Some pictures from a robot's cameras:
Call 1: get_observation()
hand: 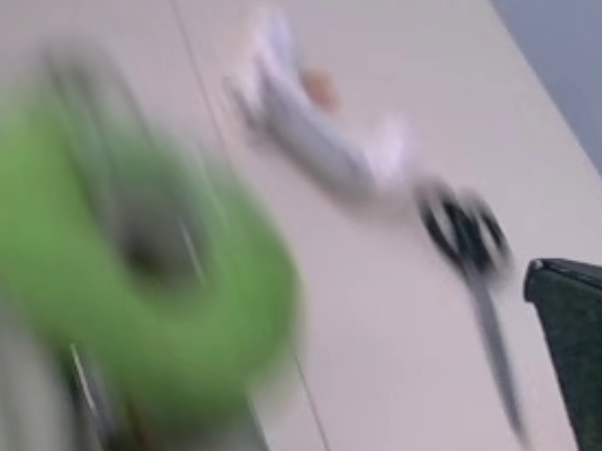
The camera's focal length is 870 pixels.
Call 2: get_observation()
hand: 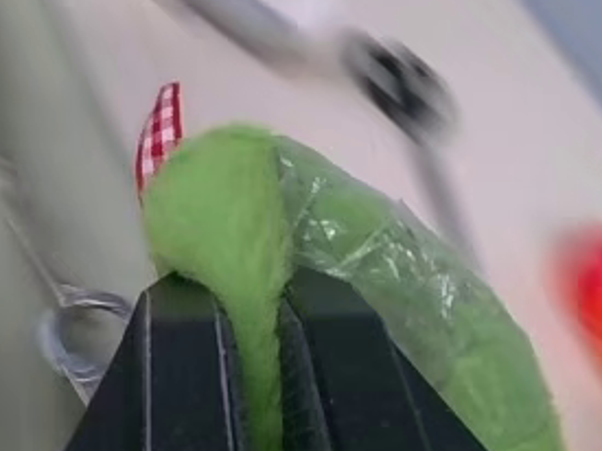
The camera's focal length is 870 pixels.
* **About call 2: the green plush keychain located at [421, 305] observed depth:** 10.9 cm
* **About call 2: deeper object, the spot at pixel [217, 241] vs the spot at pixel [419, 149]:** the spot at pixel [419, 149]
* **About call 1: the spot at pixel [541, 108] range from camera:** 81.0 cm
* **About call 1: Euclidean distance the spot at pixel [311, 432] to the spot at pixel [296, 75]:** 27.1 cm
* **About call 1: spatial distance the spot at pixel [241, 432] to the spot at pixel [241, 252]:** 4.1 cm
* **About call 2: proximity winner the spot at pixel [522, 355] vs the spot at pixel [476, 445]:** the spot at pixel [476, 445]
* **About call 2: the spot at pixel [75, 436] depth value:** 6.5 cm
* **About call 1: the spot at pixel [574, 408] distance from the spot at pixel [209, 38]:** 48.8 cm
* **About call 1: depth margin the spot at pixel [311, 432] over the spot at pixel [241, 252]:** 20.9 cm
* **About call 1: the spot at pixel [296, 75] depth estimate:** 58.8 cm
